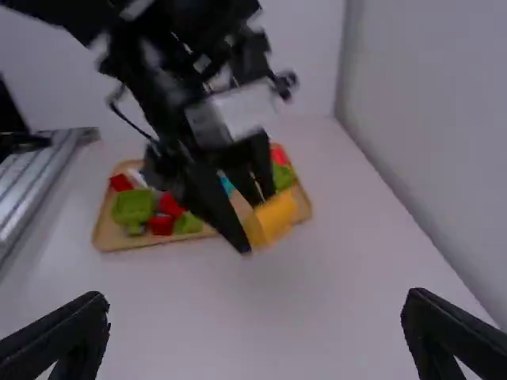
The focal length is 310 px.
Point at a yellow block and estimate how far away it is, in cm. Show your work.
Pixel: (270, 221)
Endpoints: (247, 235), (296, 205)
Size in pixels = √((296 - 247)² + (235 - 205)²) = 57 px
Actual size ≈ 4.1 cm
Distance = focal length × actual size / size in pixels = 310 × 4.1 / 57 = 22.3 cm
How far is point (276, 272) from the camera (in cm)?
45.9
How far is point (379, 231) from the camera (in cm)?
51.7
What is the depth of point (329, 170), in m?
0.660
